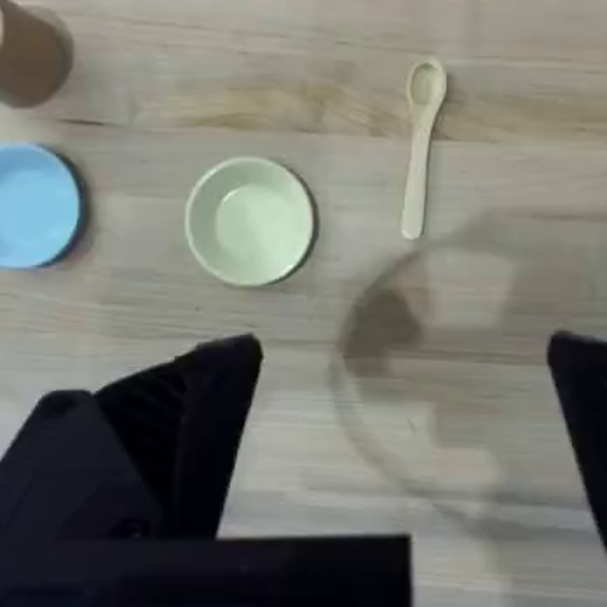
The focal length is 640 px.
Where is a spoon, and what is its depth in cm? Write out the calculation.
Position in the image: (428, 84)
Endpoints: (408, 237), (430, 59)
Size in the image = sqrt((430 - 408)**2 + (237 - 59)**2) = 179 px
Real size ~ 11.0 cm
Distance = focal length * real size / size in the image = 640 * 11.0 / 179 = 39.3 cm
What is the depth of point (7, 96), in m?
0.39
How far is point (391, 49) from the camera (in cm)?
39.3
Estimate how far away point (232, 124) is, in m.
0.40
